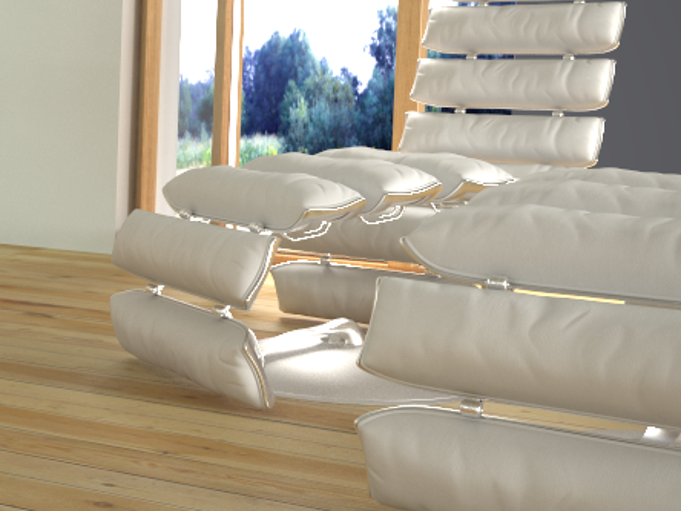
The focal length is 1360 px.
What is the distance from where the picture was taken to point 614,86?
4078 millimetres

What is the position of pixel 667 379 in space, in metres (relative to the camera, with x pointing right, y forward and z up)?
(0.35, 1.52, -0.13)

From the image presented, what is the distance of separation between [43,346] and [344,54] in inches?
940

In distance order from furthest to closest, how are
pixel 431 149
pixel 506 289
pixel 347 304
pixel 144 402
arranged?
pixel 431 149, pixel 347 304, pixel 144 402, pixel 506 289

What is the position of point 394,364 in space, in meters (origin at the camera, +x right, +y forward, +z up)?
(0.06, 1.69, -0.13)

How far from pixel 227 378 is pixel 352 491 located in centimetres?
47

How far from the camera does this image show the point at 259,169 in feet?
8.94

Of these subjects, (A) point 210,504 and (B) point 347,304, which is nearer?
(A) point 210,504

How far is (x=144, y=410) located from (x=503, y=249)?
793 mm

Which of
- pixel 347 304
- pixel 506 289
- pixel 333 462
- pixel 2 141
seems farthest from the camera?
pixel 2 141

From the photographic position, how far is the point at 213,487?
6.03 feet

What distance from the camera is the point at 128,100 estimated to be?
181 inches

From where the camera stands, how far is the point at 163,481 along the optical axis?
185 cm

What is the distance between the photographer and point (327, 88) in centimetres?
2599

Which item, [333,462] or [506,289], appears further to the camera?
[333,462]

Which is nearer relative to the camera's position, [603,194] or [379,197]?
[603,194]

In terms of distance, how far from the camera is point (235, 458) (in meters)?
2.00

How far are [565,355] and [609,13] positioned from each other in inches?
85.5

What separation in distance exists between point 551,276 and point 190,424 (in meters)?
0.73

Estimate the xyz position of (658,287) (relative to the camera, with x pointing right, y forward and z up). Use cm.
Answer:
(37, 165, -4)

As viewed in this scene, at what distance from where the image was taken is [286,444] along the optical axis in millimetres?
2100

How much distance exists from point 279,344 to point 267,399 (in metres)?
0.31

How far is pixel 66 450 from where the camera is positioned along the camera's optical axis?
198 cm
